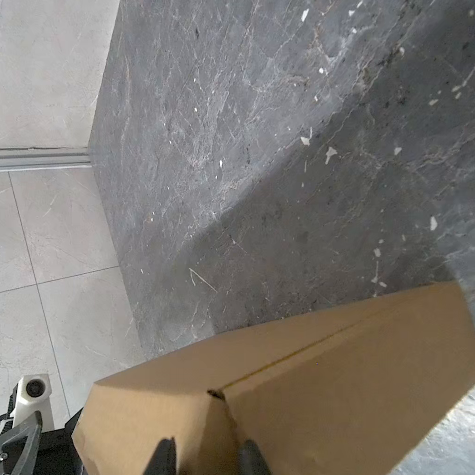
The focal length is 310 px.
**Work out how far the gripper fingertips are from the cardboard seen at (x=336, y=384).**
The fingertips are 5.7 cm from the cardboard seen at (x=336, y=384).

